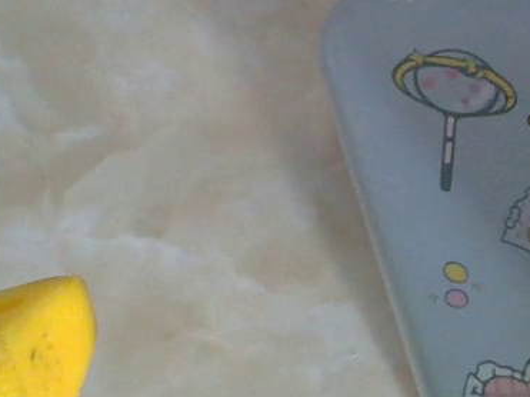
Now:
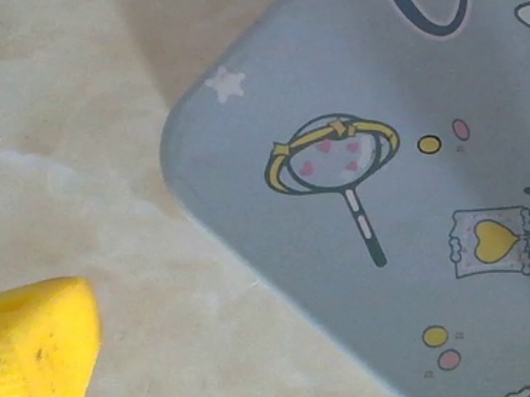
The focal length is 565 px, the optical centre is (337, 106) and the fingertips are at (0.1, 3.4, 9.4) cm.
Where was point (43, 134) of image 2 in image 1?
[155, 219]
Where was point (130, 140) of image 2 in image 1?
[233, 221]
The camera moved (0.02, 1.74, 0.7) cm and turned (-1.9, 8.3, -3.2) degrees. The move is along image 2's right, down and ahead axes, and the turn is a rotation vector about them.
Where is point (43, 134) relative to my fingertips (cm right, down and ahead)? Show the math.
In image 1: (155, 219)
Lens distortion: small
With the camera's turn undone = (155, 219) rotated by (1.9, -8.3, 3.2) degrees = (55, 193)
Parallax in y = 193 - 134 = 59 px
Pixels from centre = 193 - 106 = 87 px
Depth = (focal length · move down - pixels from centre · move ahead) / parallax = (565 · 1.74 - 87 · 0.7) / 59 = (983.1 - 60.9) / 59 = 922.2 / 59 = 15.6 cm
Right of the camera = (x - centre x) · depth / focal length = (43 - 337) · 15.6 / 565 = -8.1 cm
Down from the camera = (y - centre y) · depth / focal length = (134 - 106) · 15.6 / 565 = 0.8 cm
From the fingertips = (right, down, depth) - fingertips = (-8.1, 0.8, 15.6) - (0.1, 3.4, 9.4) = (-8.2, -2.6, 6.2) cm
Between the fingers? no
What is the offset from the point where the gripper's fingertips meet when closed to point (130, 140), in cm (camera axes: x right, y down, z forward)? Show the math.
In image 1: (233, 221)
Lens distortion: small
With the camera's turn undone = (233, 221) rotated by (1.9, -8.3, 3.2) degrees = (140, 197)
Parallax in y = 197 - 140 = 57 px
Pixels from centre = 197 - 106 = 91 px
Depth = (focal length · move down - pixels from centre · move ahead) / parallax = (565 · 1.74 - 91 · 0.7) / 57 = (983.1 - 63.7) / 57 = 919.4 / 57 = 16.1 cm
Right of the camera = (x - centre x) · depth / focal length = (130 - 337) · 16.1 / 565 = -5.9 cm
Down from the camera = (y - centre y) · depth / focal length = (140 - 106) · 16.1 / 565 = 1.0 cm
From the fingertips = (right, down, depth) - fingertips = (-5.9, 1.0, 16.1) - (0.1, 3.4, 9.4) = (-6.0, -2.4, 6.7) cm
Between the fingers? no
